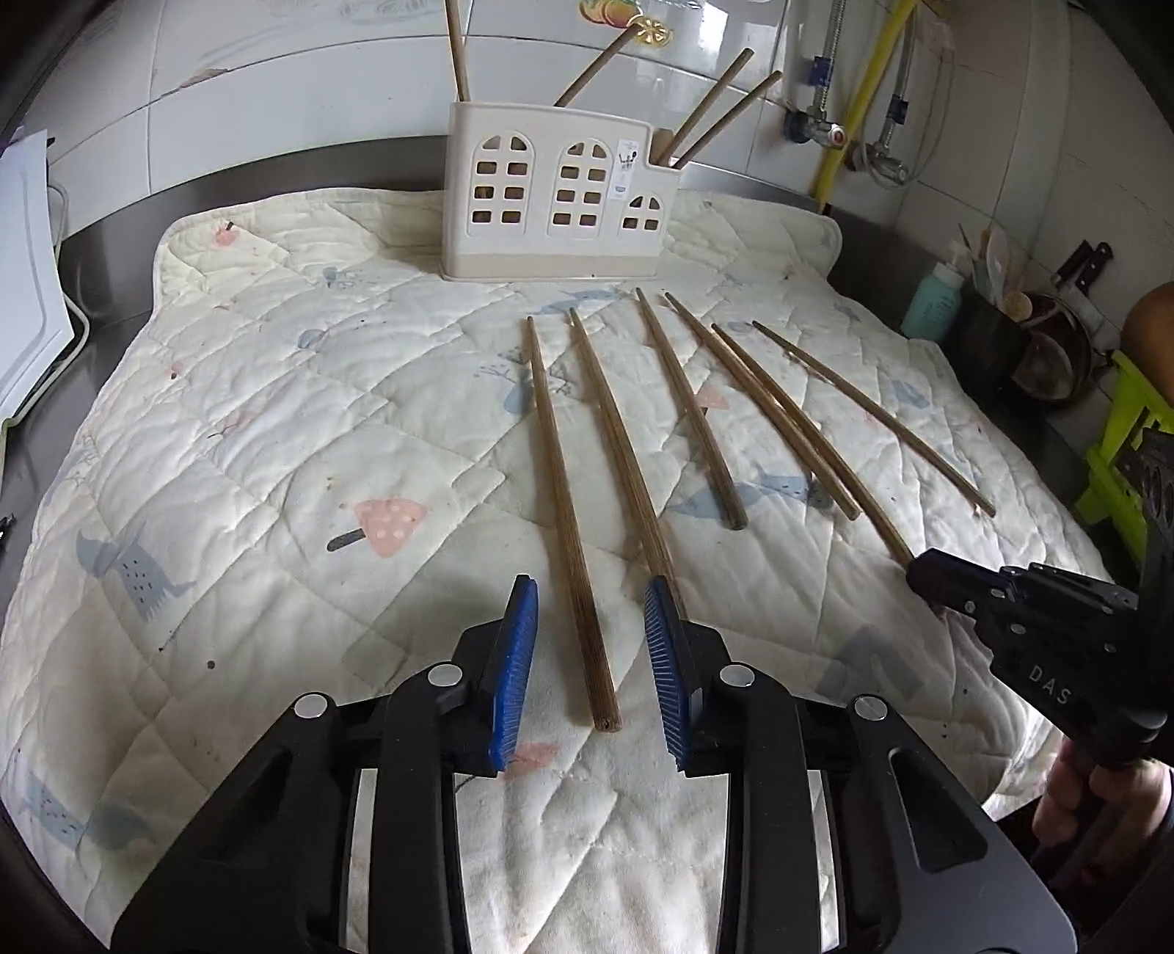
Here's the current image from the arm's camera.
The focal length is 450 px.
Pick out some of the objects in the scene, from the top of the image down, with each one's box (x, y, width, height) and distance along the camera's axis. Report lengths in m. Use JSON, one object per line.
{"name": "teal pump bottle", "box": [900, 242, 69, 101], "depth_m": 0.431}
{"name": "wooden chopstick", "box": [635, 288, 113, 243], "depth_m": 0.191}
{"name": "wooden chopstick", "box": [665, 292, 195, 228], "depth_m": 0.230}
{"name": "wooden chopstick", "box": [569, 308, 116, 310], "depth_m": 0.160}
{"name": "wooden chopstick", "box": [527, 317, 94, 415], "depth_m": 0.118}
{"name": "wooden chopstick", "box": [712, 324, 202, 244], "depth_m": 0.189}

